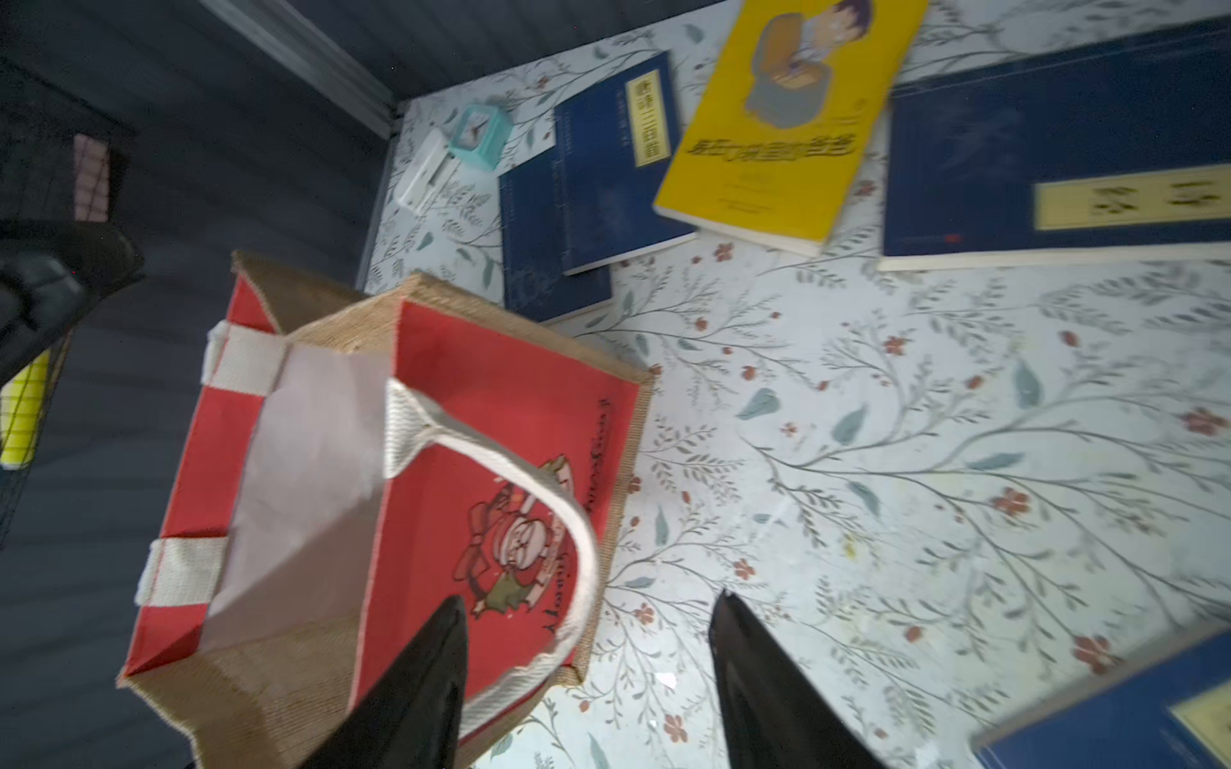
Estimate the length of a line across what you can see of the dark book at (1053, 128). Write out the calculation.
Actual size: about 13.3 cm
Edge pixels: (1051, 54), (1059, 261)
Size in pixels = sqrt((1059 - 1051)^2 + (261 - 54)^2) = 207 px
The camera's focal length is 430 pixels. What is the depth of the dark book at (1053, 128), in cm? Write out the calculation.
Distance = focal length * actual size / size in pixels = 430 * 13.3 / 207 = 27.6 cm
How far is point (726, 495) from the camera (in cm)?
33.8
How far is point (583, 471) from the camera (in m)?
0.321
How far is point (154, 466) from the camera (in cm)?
50.6
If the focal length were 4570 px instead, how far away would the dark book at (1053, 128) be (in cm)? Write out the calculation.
Distance = focal length * actual size / size in pixels = 4570 * 13.3 / 207 = 293.6 cm
